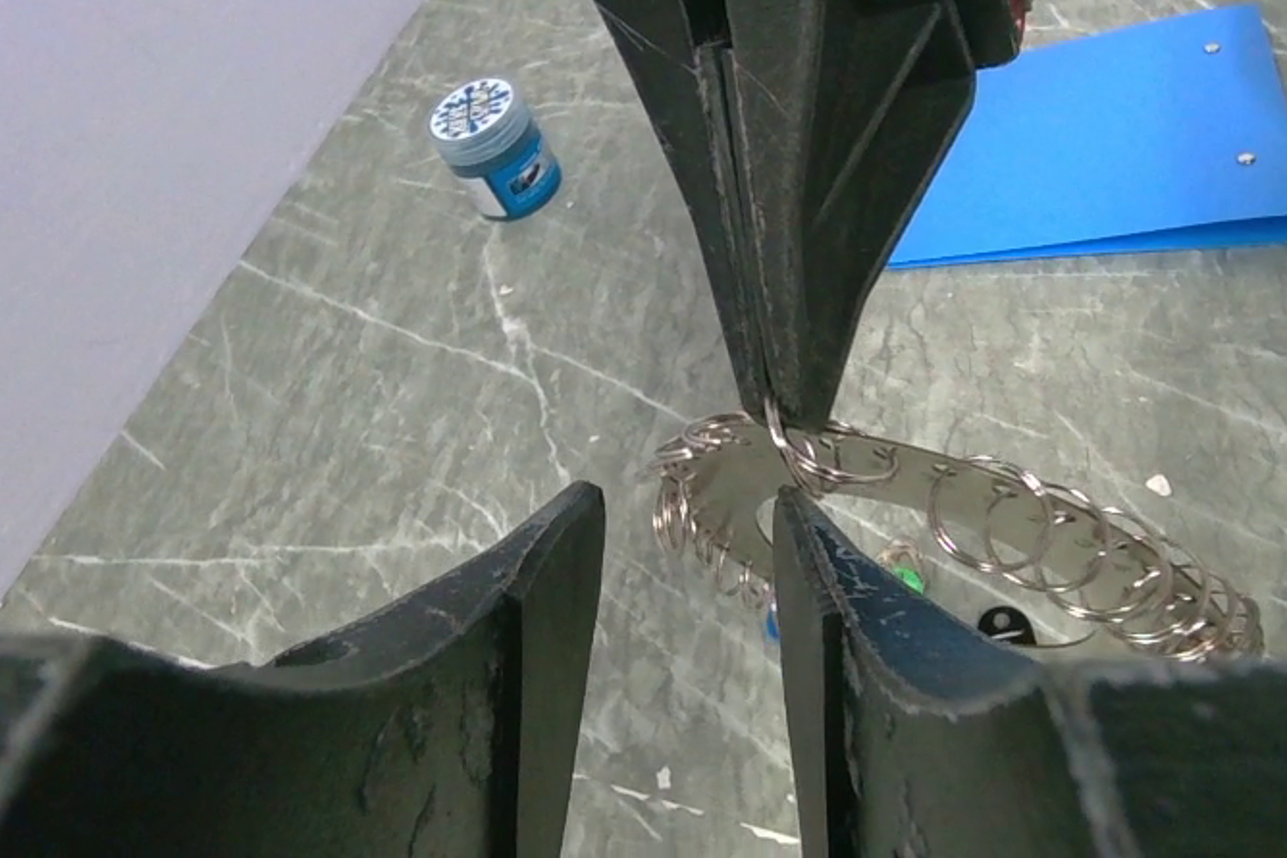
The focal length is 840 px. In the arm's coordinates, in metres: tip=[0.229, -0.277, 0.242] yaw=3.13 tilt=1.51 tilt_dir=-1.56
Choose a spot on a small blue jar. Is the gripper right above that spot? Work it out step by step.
Small blue jar: pixel (480, 126)
Spot straight below the gripper: (866, 766)
Gap right in the picture ≈ -0.194 m
Gap up in the picture ≈ 0.366 m
Picture right, in the arm's axes = (cos(yaw), sin(yaw)) = (cos(3.13), sin(3.13)) = (-1.000, 0.012)
Picture up, in the arm's axes = (-sin(yaw), cos(yaw)) = (-0.012, -1.000)
Move = gap right * picture right + gap up * picture up = -0.194 * (-1.000, 0.012) + 0.366 * (-0.012, -1.000) = (0.190, -0.368) m
Goal = tip + move = (0.229, -0.277) + (0.190, -0.368) = (0.419, -0.645) m
Length of the move = sqrt(0.190^2 + (-0.368)^2) = 0.414 m
Lined up (within 0.02 m)? 0.414 >= 0.02, so no
